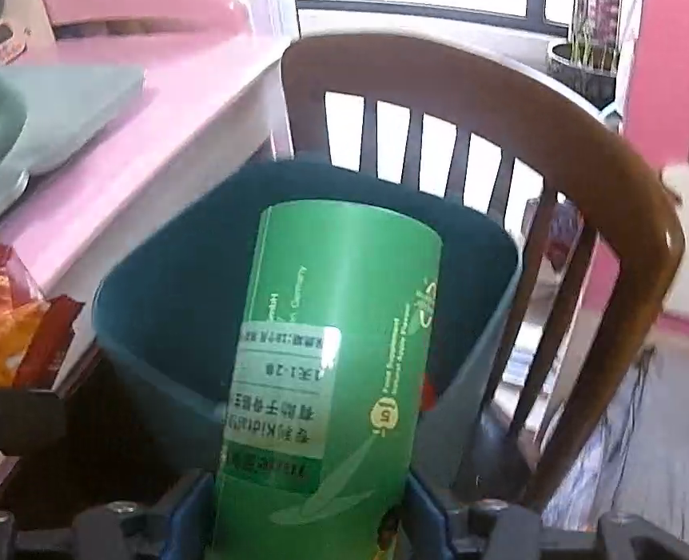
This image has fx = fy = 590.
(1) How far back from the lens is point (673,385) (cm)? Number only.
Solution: 55.6
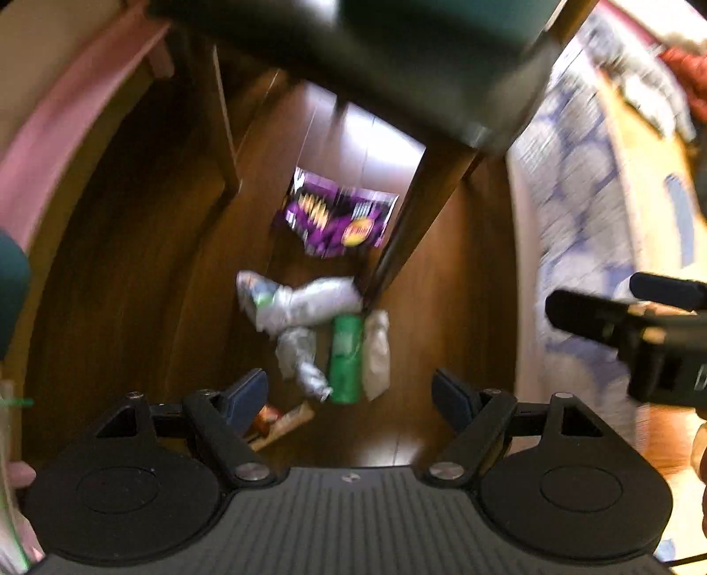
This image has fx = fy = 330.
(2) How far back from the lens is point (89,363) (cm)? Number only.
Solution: 49.1
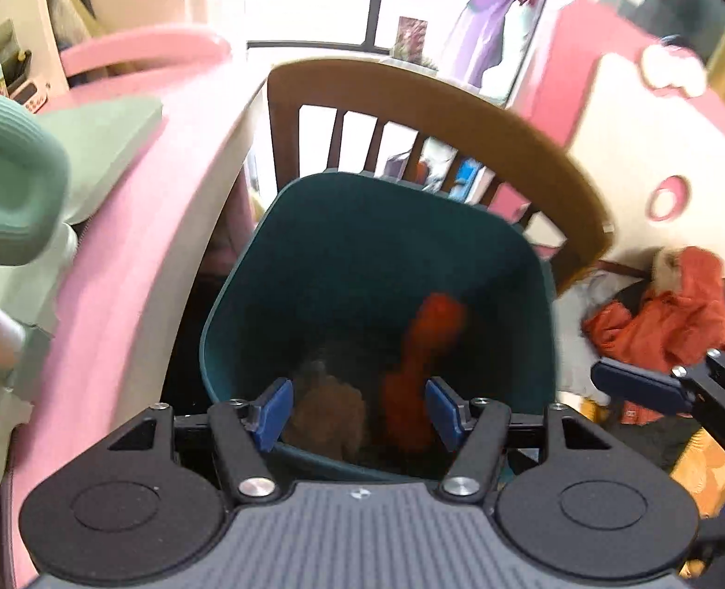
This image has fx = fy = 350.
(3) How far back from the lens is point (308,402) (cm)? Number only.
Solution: 36.8
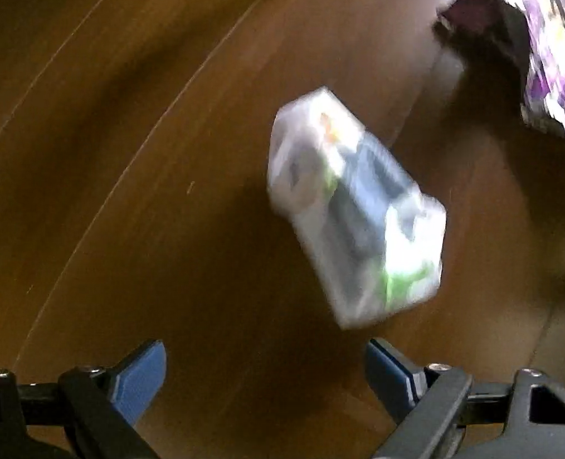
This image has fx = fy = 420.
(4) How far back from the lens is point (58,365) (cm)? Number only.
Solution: 21.7
